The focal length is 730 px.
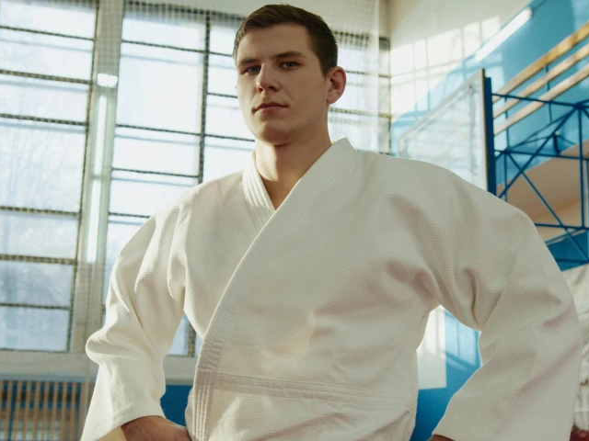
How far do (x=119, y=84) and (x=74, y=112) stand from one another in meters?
0.56

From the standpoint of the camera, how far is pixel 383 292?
977 mm

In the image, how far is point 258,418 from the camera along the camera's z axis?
91 centimetres

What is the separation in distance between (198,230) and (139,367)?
0.23 m

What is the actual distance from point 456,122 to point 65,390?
4016 millimetres

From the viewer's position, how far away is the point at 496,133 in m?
5.50

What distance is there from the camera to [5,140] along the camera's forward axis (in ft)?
22.6

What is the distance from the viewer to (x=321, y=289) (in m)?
0.96

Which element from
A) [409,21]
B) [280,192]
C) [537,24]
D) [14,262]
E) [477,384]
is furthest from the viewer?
[409,21]

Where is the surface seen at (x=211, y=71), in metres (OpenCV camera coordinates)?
(-0.89, -1.60, 7.79)

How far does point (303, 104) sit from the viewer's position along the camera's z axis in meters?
1.11

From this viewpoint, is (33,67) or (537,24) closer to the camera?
(537,24)

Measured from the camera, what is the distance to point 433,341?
6331 millimetres

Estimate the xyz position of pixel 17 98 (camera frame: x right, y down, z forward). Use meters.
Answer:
(-2.70, -1.19, 7.03)

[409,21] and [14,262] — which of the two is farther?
[409,21]

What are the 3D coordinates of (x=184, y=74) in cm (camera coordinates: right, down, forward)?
(-116, -154, 770)

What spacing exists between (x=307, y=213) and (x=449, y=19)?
6.73 m

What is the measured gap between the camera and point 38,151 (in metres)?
6.94

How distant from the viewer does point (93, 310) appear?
6.55 m

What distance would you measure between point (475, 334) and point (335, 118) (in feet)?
9.73

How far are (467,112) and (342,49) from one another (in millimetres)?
2884

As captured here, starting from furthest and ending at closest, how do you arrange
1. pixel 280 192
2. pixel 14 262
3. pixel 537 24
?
pixel 14 262 → pixel 537 24 → pixel 280 192

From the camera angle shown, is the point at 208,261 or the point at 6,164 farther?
the point at 6,164
